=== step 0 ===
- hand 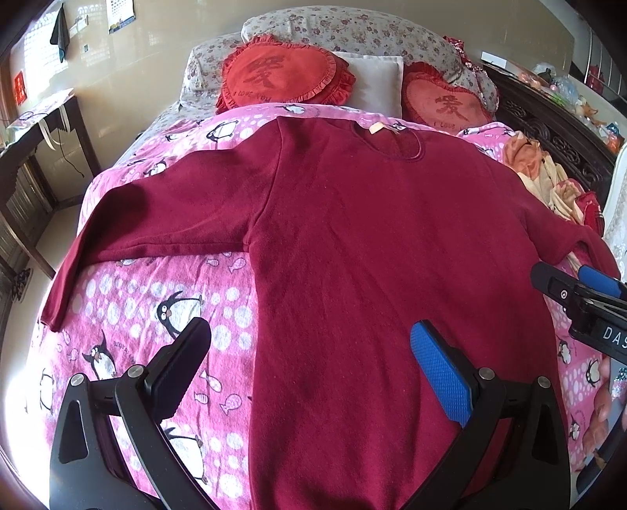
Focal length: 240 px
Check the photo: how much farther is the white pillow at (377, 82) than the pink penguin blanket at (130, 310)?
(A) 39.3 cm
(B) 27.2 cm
(A) 39.3 cm
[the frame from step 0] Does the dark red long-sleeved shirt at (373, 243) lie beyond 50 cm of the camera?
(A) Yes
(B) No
(B) No
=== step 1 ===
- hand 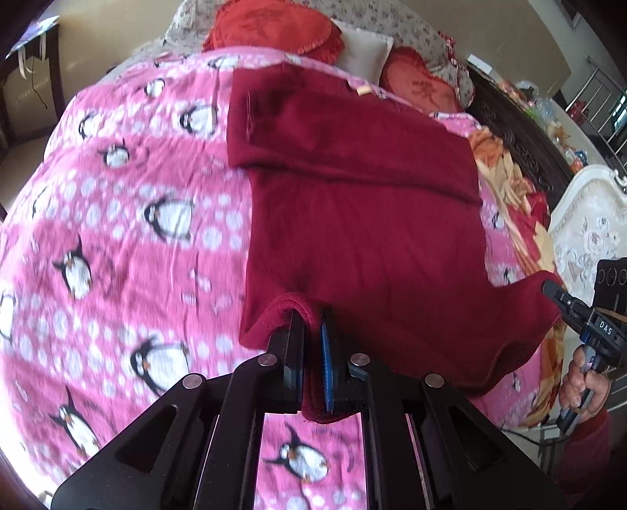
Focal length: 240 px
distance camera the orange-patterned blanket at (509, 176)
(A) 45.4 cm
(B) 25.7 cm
(A) 45.4 cm
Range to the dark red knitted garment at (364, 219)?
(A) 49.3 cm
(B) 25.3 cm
(B) 25.3 cm
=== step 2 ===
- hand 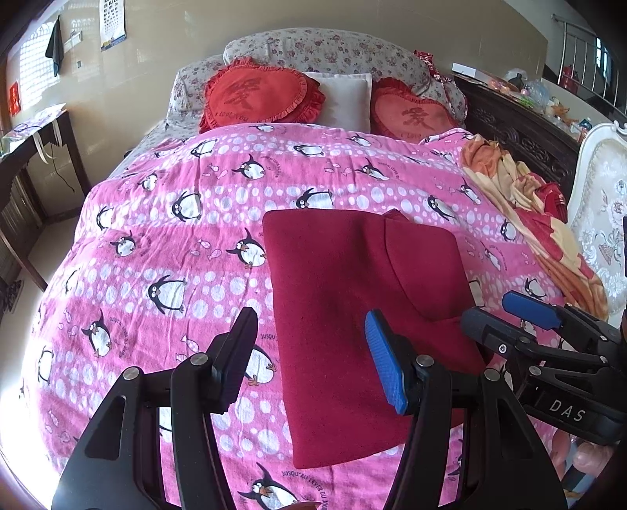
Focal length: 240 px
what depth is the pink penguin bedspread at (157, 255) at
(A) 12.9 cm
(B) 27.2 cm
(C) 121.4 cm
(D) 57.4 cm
(B) 27.2 cm
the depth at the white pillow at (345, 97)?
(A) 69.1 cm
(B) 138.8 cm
(A) 69.1 cm
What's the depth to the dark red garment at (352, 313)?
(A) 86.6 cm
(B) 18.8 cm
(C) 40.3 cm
(B) 18.8 cm
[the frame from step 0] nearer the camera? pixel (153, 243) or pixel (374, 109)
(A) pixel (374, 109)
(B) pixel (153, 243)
(B) pixel (153, 243)
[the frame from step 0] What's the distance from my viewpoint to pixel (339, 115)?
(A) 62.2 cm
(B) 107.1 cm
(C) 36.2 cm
(C) 36.2 cm
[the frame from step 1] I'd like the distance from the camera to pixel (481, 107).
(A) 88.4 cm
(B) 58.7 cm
(A) 88.4 cm
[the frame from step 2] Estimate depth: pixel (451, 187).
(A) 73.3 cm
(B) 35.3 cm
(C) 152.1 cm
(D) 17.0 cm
(B) 35.3 cm
